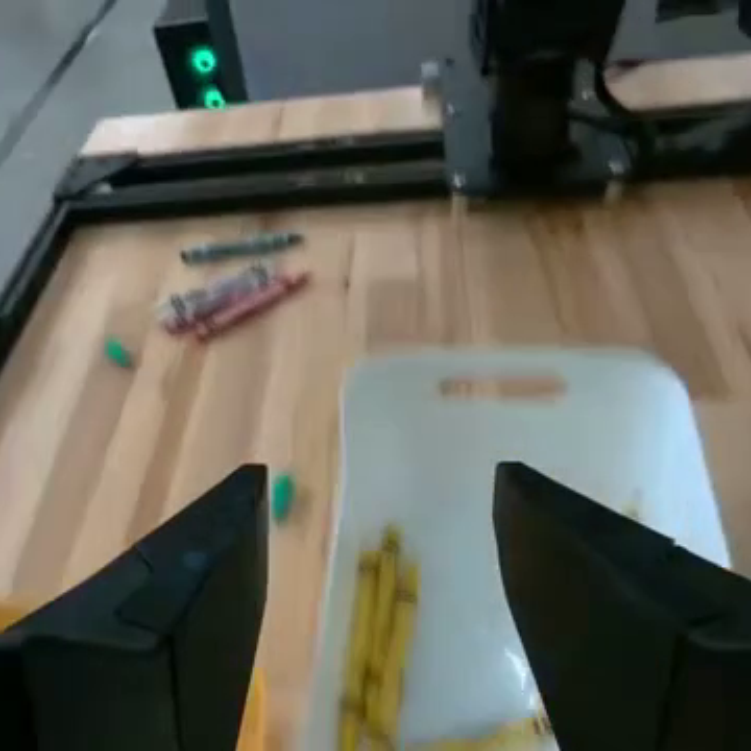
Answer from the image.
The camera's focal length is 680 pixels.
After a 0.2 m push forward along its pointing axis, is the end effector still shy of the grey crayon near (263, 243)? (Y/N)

Y.

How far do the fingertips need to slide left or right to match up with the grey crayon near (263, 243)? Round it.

0.06 m left.

